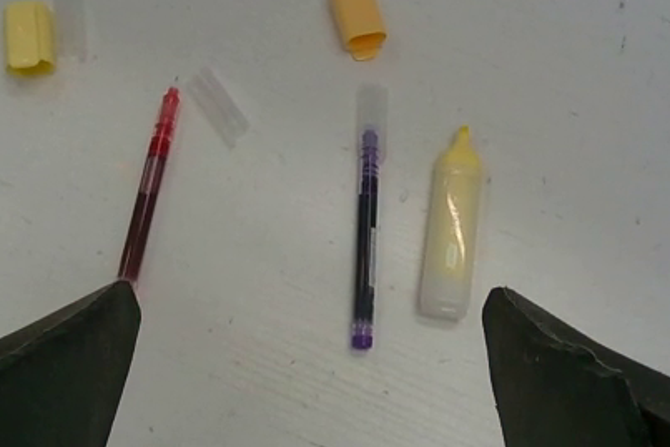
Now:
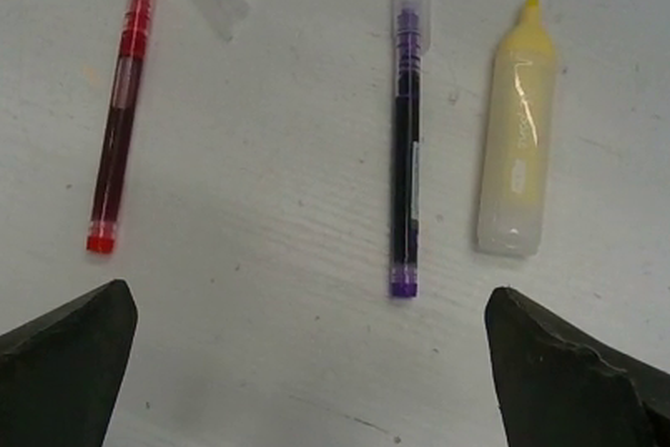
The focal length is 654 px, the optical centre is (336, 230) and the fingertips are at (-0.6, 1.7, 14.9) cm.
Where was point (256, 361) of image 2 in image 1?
[242, 396]
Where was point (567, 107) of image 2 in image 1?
[490, 207]
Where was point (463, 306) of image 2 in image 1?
[408, 357]
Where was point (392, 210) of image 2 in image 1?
[354, 280]
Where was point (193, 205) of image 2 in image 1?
[198, 270]
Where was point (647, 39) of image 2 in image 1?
[551, 159]
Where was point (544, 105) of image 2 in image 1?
[472, 205]
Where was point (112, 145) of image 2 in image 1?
[137, 221]
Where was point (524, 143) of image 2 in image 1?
[456, 232]
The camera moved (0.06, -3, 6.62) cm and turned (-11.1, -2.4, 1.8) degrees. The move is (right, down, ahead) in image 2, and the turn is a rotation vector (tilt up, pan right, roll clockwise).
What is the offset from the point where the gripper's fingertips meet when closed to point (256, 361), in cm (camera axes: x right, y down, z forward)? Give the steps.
Same point in image 1: (242, 396)
Lens distortion: small
With the camera's turn undone = (242, 396) rotated by (11.1, 2.4, -1.8) degrees = (275, 268)
Disparity in y = 268 − 361 = -93 px
Pixels from centre = 268 − 230 = 38 px
Depth = (focal length × move down − pixels from centre × move ahead) ÷ disparity = (654 × (-3) − 38 × 6.62) ÷ (-93) = (-1962 − 251.56) ÷ (-93) = -2213.56 ÷ (-93) = 23.8 cm
Right of the camera = (x − centre x) × depth ÷ focal length = (256 − 336) × 23.8 ÷ 654 = -2.9 cm
Down from the camera = (y − centre y) × depth ÷ focal length = (361 − 230) × 23.8 ÷ 654 = 4.8 cm
Offset = (right, down, depth) − fingertips = (-2.9, 4.8, 23.8) − (-0.6, 1.7, 14.9) = (-2.3, 3.1, 8.9) cm
Is that point where the fingertips would close? no
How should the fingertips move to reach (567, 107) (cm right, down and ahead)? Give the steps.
Same point in image 1: (490, 207)
Lens distortion: small
With the camera's turn undone = (490, 207) rotated by (11.1, 2.4, -1.8) degrees = (521, 71)
Disparity in x = 521 − 567 = -46 px
Pixels from centre = 521 − 336 = 185 px
Depth = (focal length × move right − pixels from centre × move ahead) ÷ disparity = (654 × 0.06 − 185 × 6.62) ÷ (-46) = (39.24 − 1224.7) ÷ (-46) = -1185.46 ÷ (-46) = 25.8 cm
Right of the camera = (x − centre x) × depth ÷ focal length = (567 − 336) × 25.8 ÷ 654 = 9.1 cm
Down from the camera = (y − centre y) × depth ÷ focal length = (107 − 230) × 25.8 ÷ 654 = -4.9 cm
Offset = (right, down, depth) − fingertips = (9.1, -4.9, 25.8) − (-0.6, 1.7, 14.9) = (9.7, -6.6, 10.9) cm
Is that point where the fingertips would close? no
